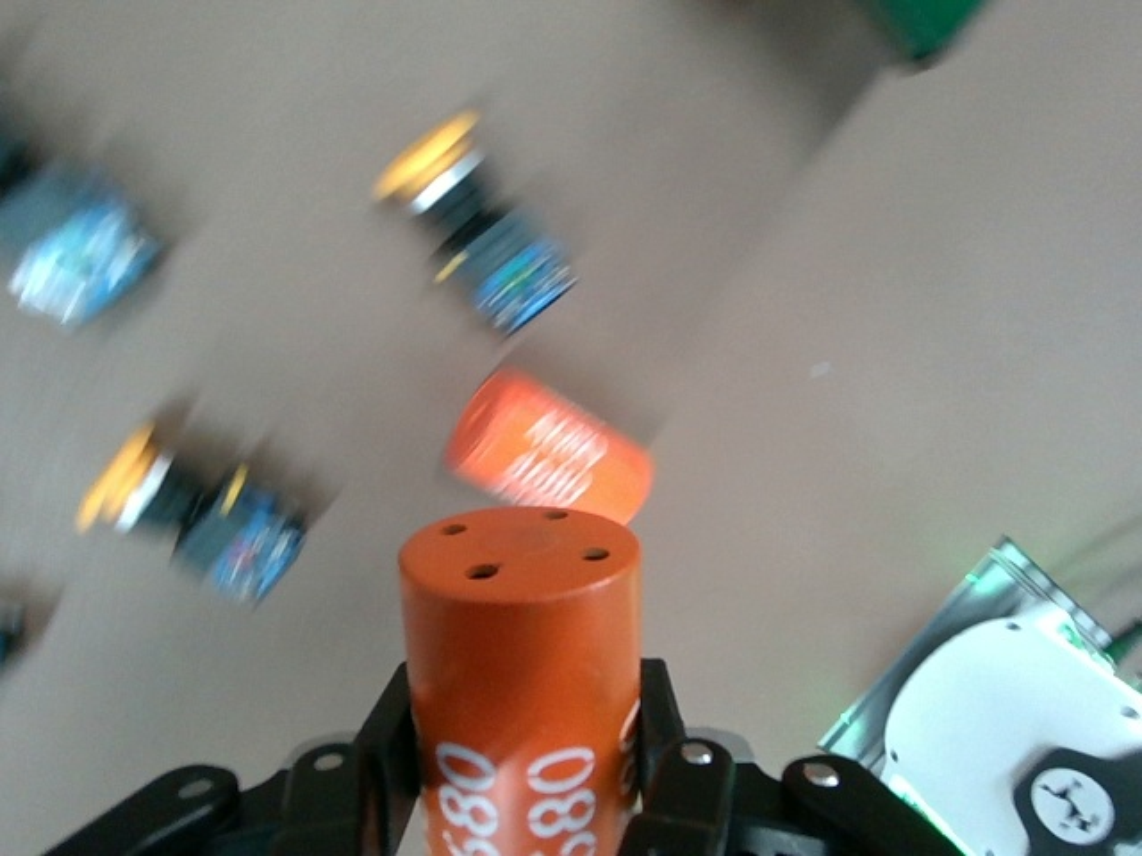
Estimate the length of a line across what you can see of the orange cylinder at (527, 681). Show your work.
Real span ≈ 4.1 cm
Edge pixels: (409, 684), (640, 679)
Apparent span = √((640 - 409)² + (684 - 679)²) = 231 px
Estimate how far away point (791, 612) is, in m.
0.42
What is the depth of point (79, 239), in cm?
23.0
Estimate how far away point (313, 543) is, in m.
0.32
